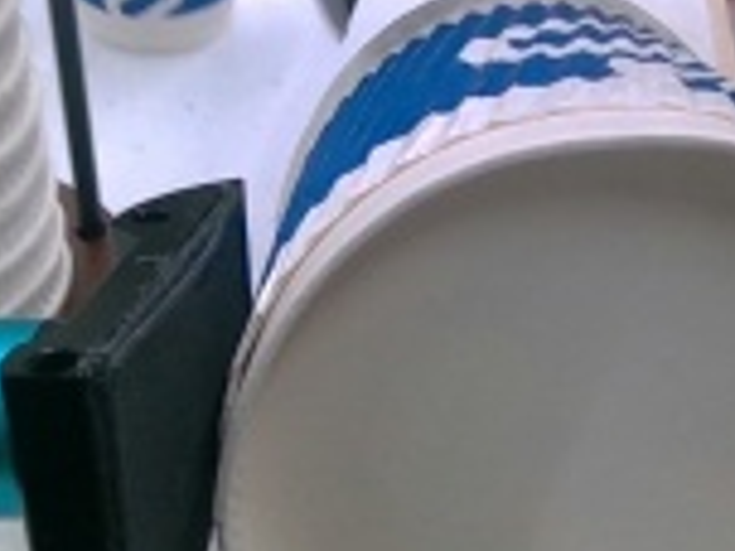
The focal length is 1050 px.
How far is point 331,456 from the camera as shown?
0.079 metres

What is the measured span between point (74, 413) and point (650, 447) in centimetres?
4.1

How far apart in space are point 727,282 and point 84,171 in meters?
0.243

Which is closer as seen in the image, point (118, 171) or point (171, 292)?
point (171, 292)

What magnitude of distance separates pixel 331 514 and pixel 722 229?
36 millimetres

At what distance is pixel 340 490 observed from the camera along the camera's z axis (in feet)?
0.260

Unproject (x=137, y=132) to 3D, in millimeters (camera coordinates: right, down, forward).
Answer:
(-76, -49, 364)

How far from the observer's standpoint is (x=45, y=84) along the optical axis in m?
0.383

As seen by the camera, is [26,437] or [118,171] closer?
[26,437]

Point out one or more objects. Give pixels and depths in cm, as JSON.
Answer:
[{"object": "cup", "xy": [611, 466], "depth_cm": 7.7}]

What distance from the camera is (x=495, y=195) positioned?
7.3 centimetres

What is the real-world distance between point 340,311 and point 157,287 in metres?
0.015

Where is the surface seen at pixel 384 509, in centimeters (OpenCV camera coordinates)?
(0.1, 1.7, 7.9)

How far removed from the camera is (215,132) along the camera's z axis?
1.200 feet

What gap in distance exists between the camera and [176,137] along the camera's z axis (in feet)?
1.192

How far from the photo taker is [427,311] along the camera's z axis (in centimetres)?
7.6

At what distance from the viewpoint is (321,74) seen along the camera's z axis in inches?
15.54
